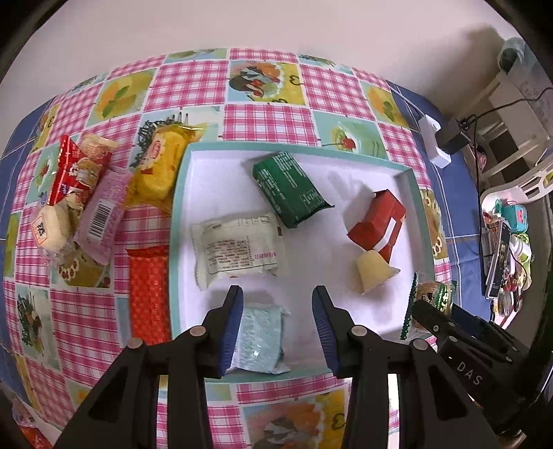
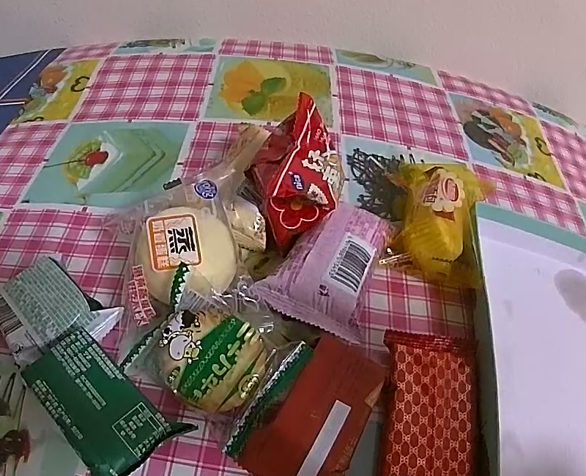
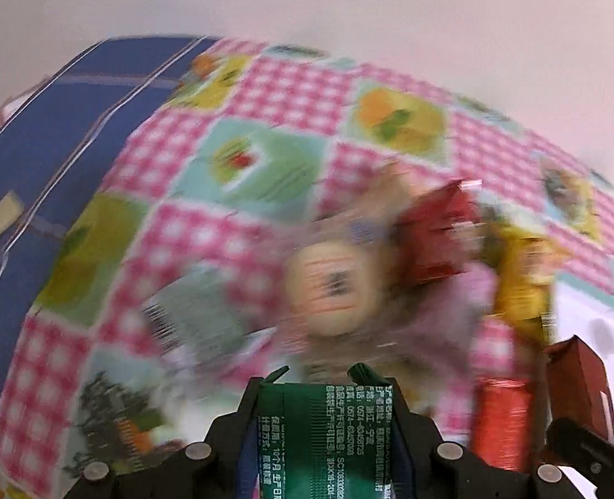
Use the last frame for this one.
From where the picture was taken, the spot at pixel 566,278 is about 26.2 cm away.
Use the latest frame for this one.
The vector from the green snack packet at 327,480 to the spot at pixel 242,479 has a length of 2.8 cm.
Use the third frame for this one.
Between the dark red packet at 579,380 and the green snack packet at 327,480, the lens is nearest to the green snack packet.
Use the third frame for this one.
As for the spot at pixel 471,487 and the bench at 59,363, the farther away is the bench at 59,363.
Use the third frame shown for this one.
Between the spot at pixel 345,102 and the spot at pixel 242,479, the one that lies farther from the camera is the spot at pixel 345,102.
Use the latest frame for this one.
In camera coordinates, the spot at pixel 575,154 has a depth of 40.7 cm.
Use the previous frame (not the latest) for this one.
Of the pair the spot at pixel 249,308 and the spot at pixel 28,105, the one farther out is the spot at pixel 28,105.
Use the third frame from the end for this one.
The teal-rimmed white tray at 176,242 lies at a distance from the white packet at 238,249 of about 5.7 cm.
